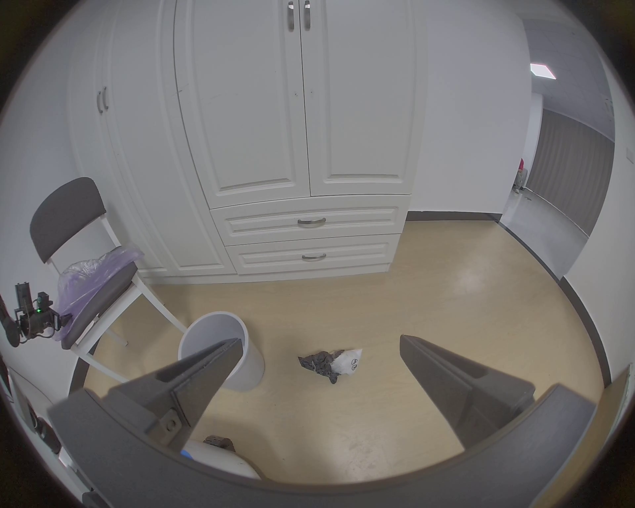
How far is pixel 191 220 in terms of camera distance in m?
0.612

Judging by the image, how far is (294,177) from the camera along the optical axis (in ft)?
1.805

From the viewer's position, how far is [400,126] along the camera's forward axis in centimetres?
44.5

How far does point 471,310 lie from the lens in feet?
2.183

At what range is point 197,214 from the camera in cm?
59.9

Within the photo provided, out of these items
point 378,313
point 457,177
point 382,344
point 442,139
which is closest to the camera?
point 382,344

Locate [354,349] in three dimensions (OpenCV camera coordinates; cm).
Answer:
(14.1, 36.3, 60.6)

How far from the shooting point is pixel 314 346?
0.623 meters

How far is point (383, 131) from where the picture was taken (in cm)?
46.0

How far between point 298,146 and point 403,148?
0.358m

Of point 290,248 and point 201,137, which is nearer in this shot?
point 201,137

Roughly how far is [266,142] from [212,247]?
1.699 ft

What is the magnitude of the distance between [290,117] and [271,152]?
0.124 meters

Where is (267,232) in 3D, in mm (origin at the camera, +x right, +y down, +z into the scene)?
(-206, -92, 684)

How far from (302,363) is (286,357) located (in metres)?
0.133

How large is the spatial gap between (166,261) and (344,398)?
105.1 centimetres

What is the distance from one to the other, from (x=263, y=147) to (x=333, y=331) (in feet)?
2.368

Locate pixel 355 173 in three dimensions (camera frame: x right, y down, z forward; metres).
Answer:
(0.129, -0.281, 0.552)

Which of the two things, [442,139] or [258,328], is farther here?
[442,139]

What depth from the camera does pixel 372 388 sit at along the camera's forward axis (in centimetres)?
48.8

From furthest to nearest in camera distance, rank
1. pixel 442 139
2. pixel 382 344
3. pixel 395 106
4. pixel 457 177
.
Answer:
pixel 457 177 → pixel 442 139 → pixel 382 344 → pixel 395 106

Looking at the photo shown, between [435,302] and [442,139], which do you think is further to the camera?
[442,139]

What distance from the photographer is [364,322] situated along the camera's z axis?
0.692m
